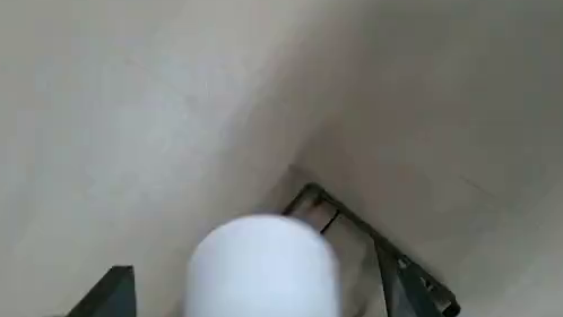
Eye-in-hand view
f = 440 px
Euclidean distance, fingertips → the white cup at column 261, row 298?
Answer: 0.008 metres
